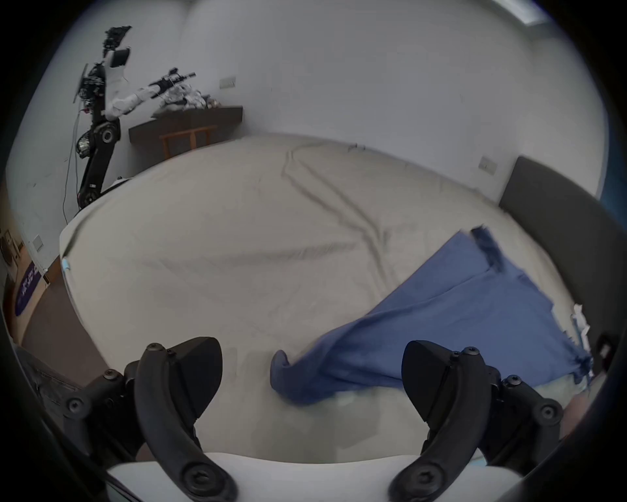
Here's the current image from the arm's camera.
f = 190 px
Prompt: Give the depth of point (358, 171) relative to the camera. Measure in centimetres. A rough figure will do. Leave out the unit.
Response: 61

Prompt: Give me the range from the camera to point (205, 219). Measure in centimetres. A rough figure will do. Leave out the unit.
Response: 27

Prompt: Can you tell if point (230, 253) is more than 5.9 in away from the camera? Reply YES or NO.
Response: YES

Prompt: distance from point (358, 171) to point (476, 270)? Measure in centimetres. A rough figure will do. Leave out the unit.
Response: 49

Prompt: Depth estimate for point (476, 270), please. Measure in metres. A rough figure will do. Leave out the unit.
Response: 0.26

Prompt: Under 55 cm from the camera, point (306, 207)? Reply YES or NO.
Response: YES

